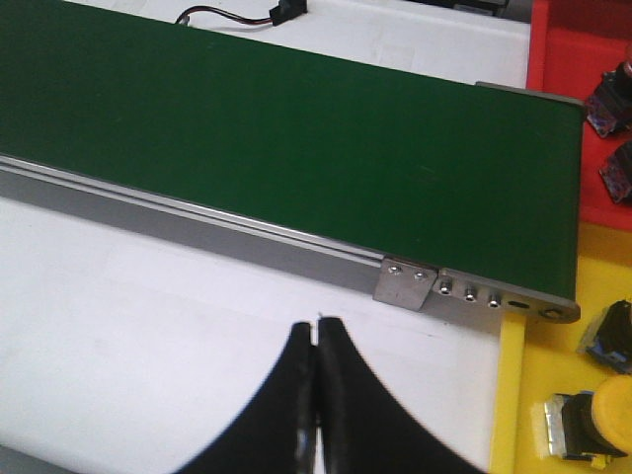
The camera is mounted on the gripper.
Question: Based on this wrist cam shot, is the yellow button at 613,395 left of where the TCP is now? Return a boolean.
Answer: false

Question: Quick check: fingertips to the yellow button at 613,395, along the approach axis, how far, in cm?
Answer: 10.2

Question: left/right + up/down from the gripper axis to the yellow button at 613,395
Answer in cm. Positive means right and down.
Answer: (14.6, 9.4)

